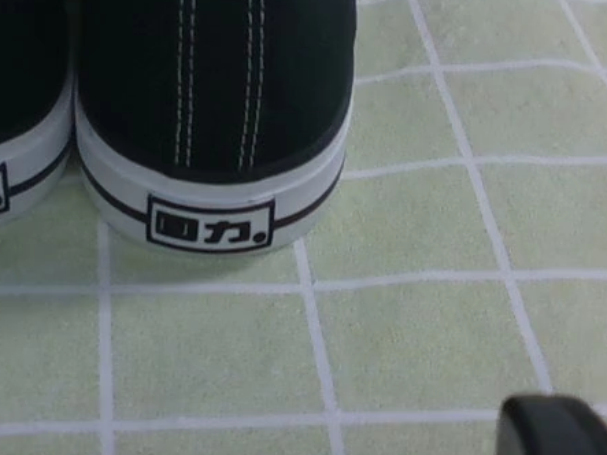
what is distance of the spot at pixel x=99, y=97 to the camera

approximately 28.6 centimetres

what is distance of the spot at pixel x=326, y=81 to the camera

approximately 27.9 centimetres

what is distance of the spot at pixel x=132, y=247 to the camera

approximately 30.5 centimetres

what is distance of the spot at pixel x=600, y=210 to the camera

approximately 33.0 centimetres

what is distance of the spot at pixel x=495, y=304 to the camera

approximately 30.2 centimetres

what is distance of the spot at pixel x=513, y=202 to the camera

approximately 32.8 centimetres

